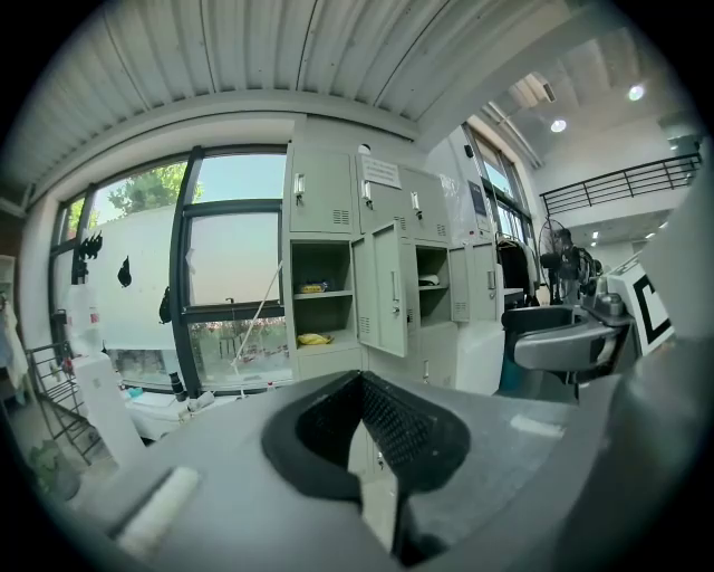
Query: What's the distance between the spot at pixel [499, 227] and the spot at pixel [387, 263] (cm)?
Result: approximately 320.1 centimeters
Query: distance from camera to the spot at pixel [325, 292] (cm)?
Result: approximately 69.6 centimeters
Query: How far from the camera would you say the spot at pixel [261, 344] is (cm)?
Result: approximately 140.4 centimeters
